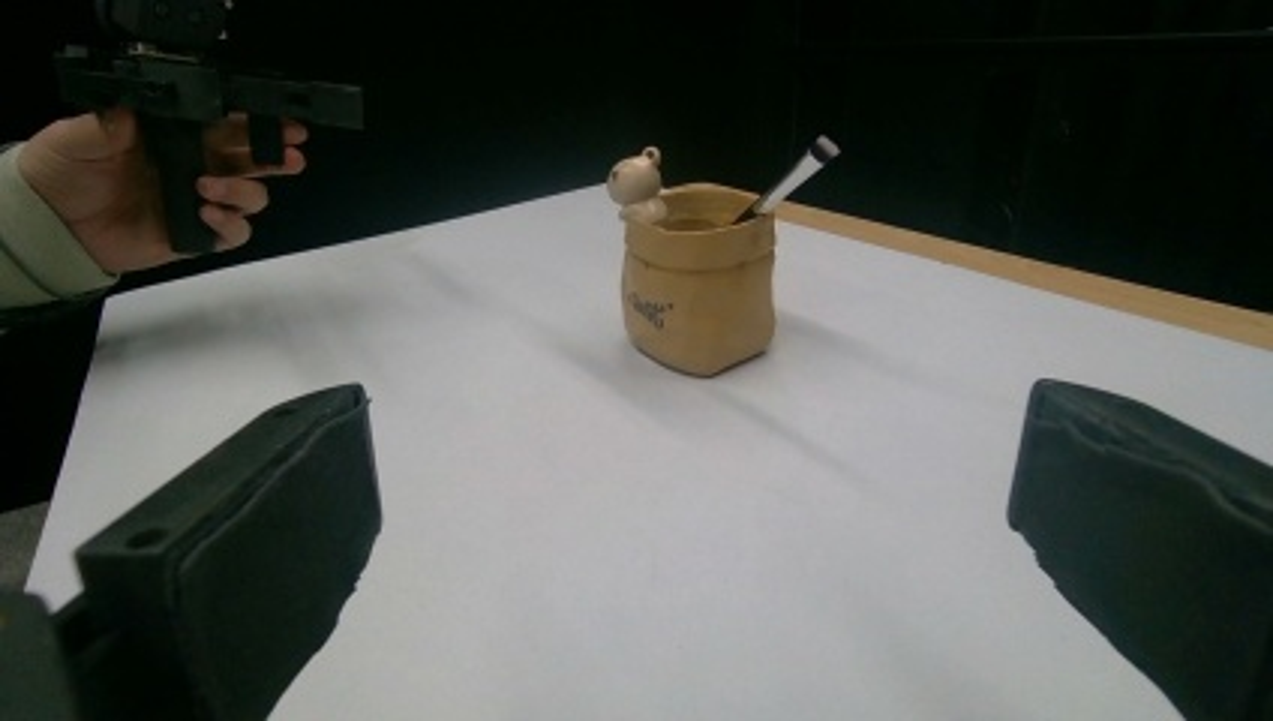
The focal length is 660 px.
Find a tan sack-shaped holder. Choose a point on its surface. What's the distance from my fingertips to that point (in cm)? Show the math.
Where the fingertips would meet: pixel (687, 398), depth ~ 11.2 cm
Tan sack-shaped holder: pixel (698, 286), depth ~ 30.8 cm
Ahead = object depth - fingertip depth = 30.8 - 11.2 = 19.6 cm
Right of the fingertips ~ 2.1 cm
Down from the fingertips ~ -4.1 cm
Distance = sqrt(ahead**2 + right**2 + down**2) = sqrt(19.6**2 + 2.1**2 + (-4.1)**2) = 20.1 cm
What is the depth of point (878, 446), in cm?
27.1
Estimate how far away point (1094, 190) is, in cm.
119.0
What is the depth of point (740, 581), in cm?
21.3
